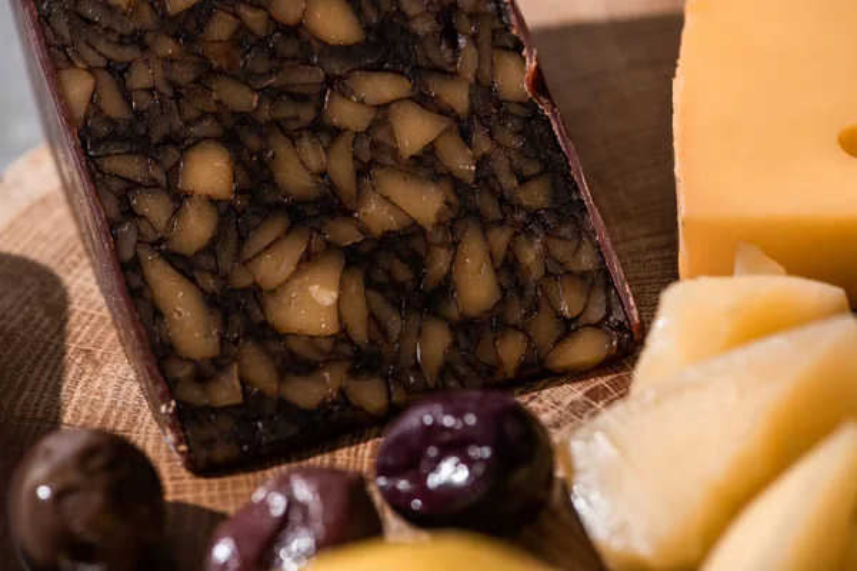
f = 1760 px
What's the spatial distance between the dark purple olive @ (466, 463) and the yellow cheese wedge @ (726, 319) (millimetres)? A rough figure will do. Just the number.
41
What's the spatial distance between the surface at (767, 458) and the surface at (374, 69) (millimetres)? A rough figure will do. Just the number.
83
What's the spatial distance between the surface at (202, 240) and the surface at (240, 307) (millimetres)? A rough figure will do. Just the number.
11
